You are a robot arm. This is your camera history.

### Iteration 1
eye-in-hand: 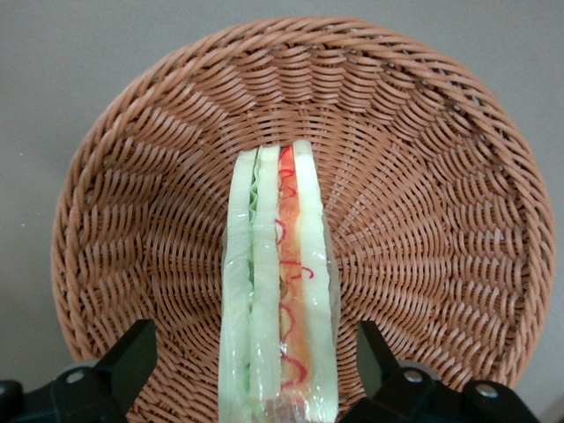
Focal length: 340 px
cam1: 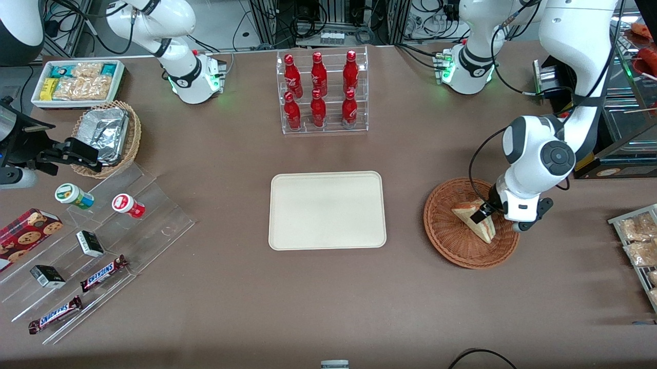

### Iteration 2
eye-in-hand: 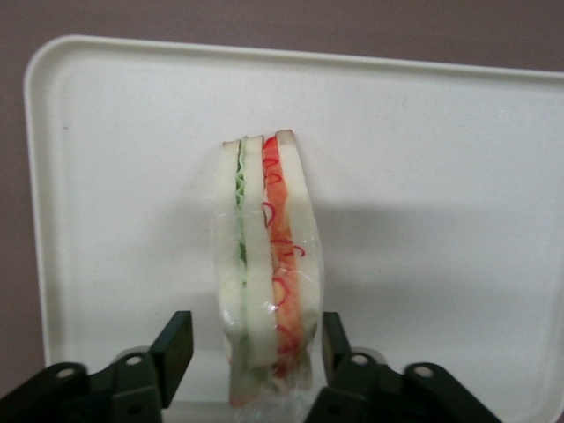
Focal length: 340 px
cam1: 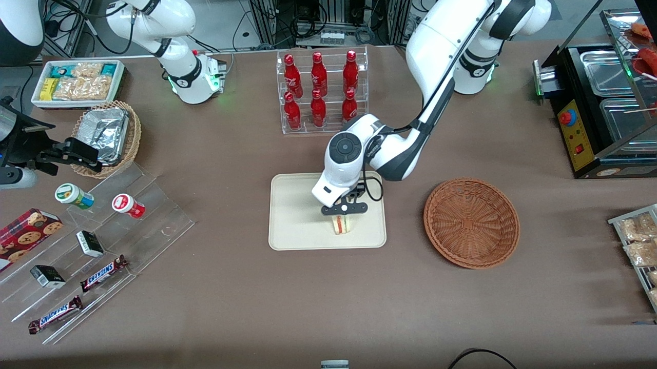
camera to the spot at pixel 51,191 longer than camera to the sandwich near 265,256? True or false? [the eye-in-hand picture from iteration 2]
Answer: True.
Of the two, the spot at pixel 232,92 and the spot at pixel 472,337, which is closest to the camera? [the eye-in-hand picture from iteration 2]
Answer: spot at pixel 232,92
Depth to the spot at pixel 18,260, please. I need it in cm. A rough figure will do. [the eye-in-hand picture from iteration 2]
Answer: 23
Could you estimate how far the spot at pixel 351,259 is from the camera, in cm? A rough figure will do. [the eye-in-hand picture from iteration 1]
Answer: 24
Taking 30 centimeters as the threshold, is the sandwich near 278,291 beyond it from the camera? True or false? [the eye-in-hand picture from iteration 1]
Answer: False.
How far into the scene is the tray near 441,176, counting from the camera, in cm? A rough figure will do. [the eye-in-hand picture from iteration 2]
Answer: 23
